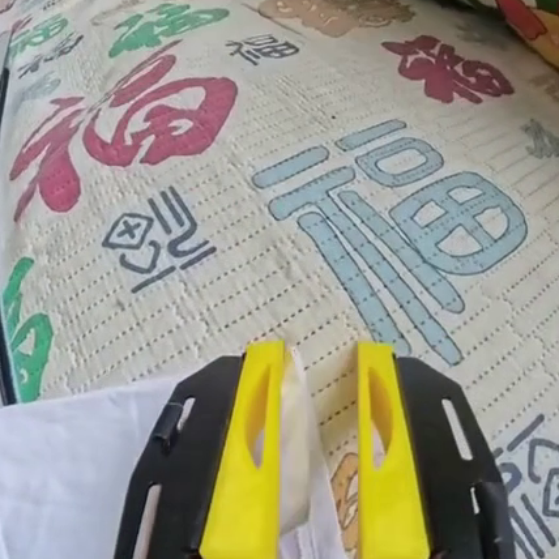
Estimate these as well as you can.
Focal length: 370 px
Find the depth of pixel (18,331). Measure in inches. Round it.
about 9 in
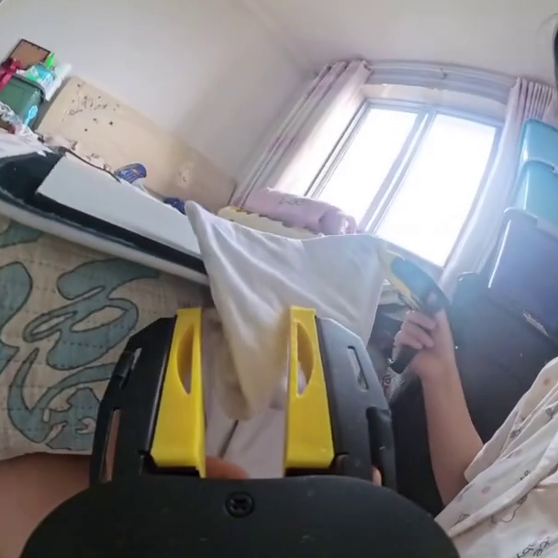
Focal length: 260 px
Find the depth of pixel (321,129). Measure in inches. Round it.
about 101 in
